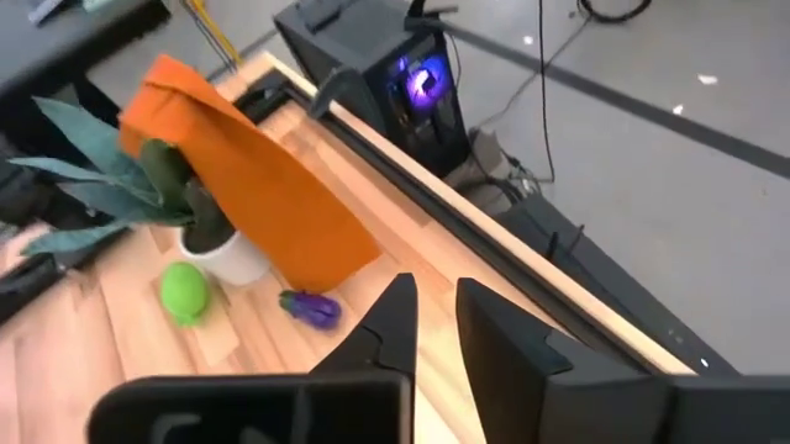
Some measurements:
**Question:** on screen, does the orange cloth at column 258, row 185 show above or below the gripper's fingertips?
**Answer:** above

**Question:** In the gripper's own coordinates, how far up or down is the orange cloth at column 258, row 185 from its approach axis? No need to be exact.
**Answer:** down by 4 cm

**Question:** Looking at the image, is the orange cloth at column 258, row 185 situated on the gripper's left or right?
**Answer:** left

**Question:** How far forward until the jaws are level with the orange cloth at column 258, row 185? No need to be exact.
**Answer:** 25 cm

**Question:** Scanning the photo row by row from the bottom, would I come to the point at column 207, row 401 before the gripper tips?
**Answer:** yes

